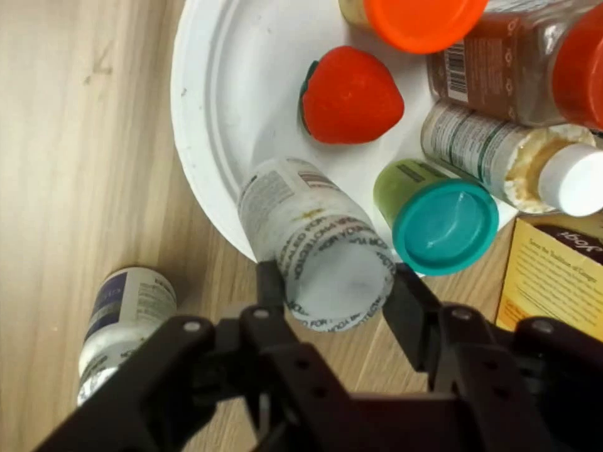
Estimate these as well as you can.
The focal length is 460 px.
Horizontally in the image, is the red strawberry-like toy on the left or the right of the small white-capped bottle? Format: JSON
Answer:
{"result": "left"}
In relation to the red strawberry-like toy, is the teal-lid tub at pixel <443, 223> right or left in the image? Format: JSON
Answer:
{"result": "right"}
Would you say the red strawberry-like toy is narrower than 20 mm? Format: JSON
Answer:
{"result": false}
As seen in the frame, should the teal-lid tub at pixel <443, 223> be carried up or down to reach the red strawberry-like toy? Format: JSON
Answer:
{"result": "up"}
